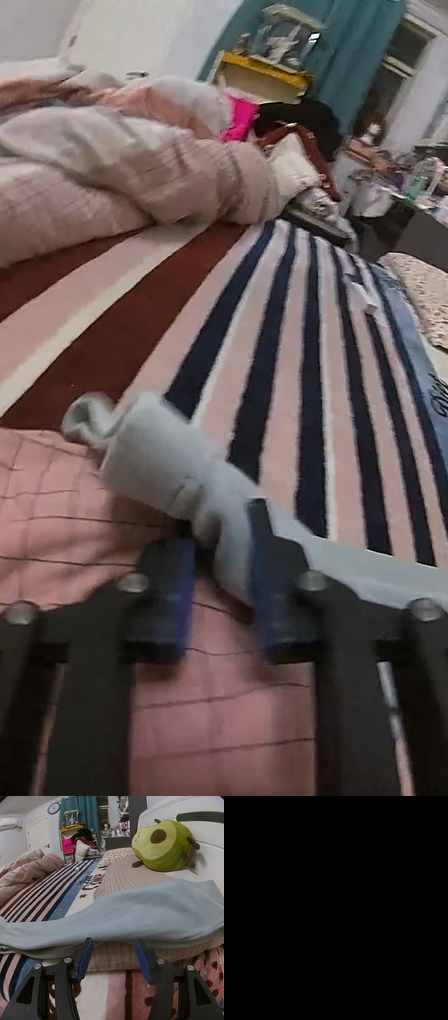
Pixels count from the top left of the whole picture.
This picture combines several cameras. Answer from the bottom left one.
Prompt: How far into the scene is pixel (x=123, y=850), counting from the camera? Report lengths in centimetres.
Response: 113.1 centimetres.

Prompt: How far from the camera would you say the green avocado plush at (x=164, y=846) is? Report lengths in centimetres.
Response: 33.7 centimetres.

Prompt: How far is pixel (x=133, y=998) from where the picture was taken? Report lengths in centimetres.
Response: 12.4 centimetres.

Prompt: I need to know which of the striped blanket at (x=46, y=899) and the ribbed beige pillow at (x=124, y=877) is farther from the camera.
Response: The striped blanket.

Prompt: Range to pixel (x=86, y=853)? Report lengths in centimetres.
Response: 179.0 centimetres.

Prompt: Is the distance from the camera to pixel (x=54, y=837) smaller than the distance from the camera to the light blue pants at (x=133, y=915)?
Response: No.

